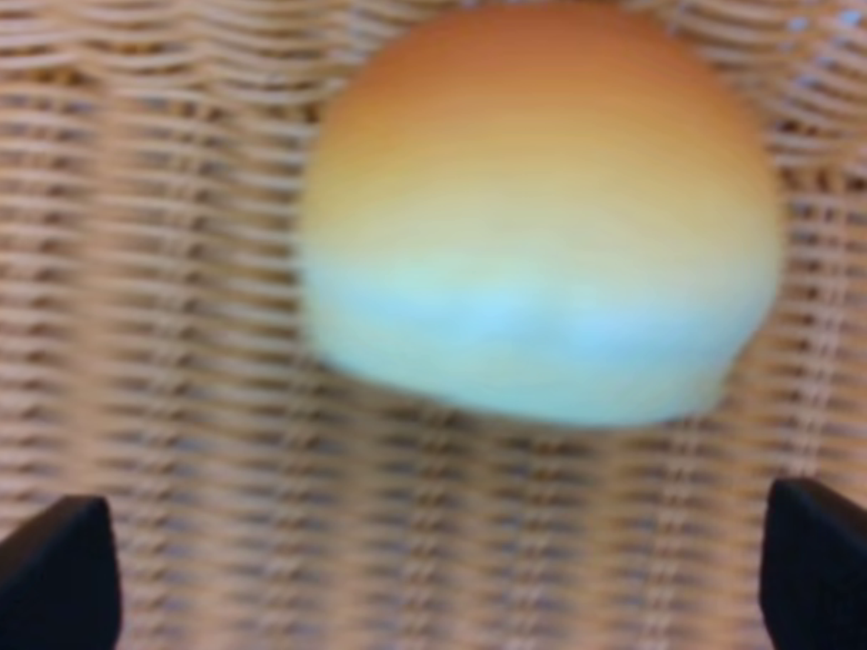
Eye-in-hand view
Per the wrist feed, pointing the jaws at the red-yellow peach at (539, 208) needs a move up.
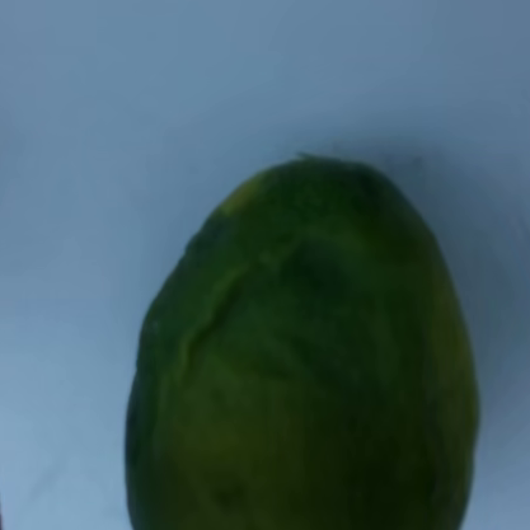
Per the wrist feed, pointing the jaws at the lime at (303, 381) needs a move up.
